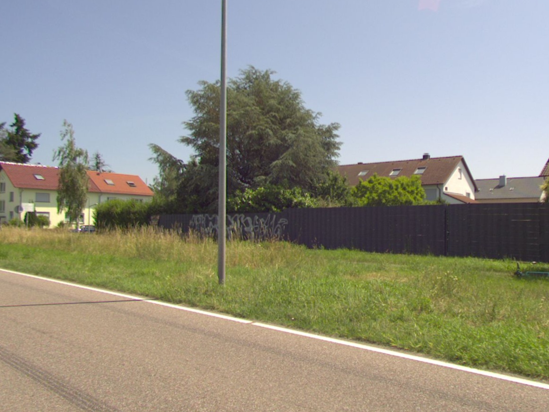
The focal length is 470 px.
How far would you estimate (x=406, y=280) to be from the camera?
10.3 meters

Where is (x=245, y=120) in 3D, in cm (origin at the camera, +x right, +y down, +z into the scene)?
(-164, -494, 2843)

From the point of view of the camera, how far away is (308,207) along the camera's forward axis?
26151 mm

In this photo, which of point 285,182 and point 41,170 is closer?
point 285,182

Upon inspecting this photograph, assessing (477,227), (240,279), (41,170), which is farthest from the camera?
(41,170)

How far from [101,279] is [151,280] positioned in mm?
1561

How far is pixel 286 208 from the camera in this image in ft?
86.3

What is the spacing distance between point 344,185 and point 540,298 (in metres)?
23.7

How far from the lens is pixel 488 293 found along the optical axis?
792 cm

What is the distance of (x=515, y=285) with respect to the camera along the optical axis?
28.2 feet

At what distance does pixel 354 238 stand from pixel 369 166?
4204cm

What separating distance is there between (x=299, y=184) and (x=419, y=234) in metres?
13.3

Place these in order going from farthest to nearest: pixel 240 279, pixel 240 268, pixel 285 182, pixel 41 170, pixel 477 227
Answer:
pixel 41 170 → pixel 285 182 → pixel 477 227 → pixel 240 268 → pixel 240 279

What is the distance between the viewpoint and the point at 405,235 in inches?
755

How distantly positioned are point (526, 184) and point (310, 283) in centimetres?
7458

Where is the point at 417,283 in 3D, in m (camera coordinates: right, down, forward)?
(3.01, 1.58, 9.66)

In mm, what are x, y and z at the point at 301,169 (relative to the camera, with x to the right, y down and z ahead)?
(1659, -2077, 27931)

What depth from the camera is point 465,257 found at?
17.3m

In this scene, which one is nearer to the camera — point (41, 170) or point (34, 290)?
point (34, 290)

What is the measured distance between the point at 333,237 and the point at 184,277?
12.2 metres

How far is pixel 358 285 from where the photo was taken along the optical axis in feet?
30.5

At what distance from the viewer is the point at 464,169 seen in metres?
54.9

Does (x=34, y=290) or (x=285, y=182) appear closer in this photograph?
(x=34, y=290)
